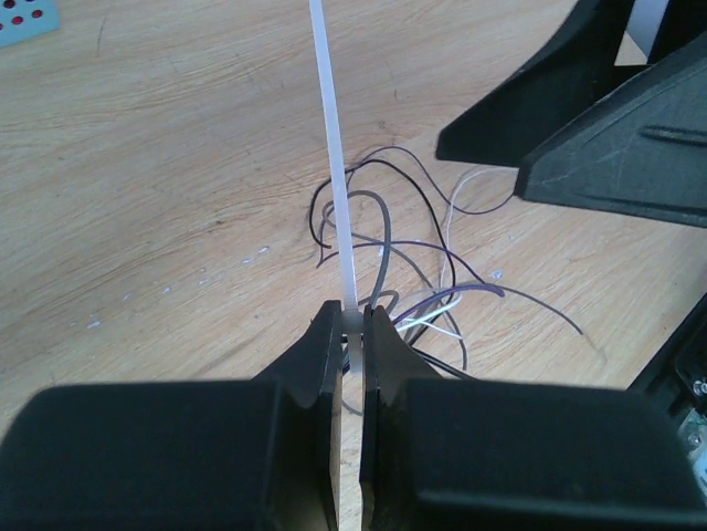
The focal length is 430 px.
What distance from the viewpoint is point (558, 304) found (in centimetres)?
42.8

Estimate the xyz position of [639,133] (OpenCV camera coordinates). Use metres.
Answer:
(0.078, -0.036, 0.117)

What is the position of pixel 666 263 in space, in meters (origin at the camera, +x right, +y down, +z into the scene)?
(0.360, -0.003, 0.493)

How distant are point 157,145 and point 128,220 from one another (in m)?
0.069

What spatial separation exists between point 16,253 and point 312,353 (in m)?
0.303

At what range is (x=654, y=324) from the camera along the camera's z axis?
0.459 m

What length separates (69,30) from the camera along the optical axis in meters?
0.357

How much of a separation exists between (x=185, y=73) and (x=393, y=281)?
0.853 feet

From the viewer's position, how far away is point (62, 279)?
11.88 inches

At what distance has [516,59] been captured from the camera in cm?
52.0

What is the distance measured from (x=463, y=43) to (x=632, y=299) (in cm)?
34.3

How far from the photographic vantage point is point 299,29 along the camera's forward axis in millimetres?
433

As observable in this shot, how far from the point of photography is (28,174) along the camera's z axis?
1.033 ft

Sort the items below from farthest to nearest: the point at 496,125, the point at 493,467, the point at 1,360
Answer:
the point at 1,360 → the point at 496,125 → the point at 493,467

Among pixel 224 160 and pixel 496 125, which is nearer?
pixel 496 125

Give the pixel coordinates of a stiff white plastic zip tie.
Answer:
[331,144]

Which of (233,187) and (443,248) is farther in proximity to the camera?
(443,248)

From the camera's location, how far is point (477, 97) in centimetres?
48.0
